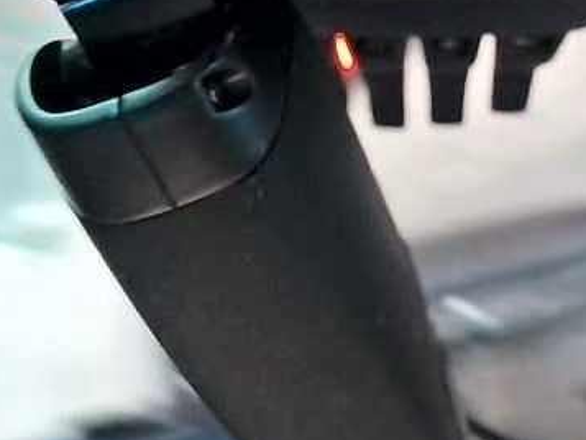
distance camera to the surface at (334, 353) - 7.9 cm.
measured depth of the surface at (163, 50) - 6.4 cm.
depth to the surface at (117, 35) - 6.4 cm.
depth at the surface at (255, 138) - 6.3 cm.
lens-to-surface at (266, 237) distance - 6.8 cm.
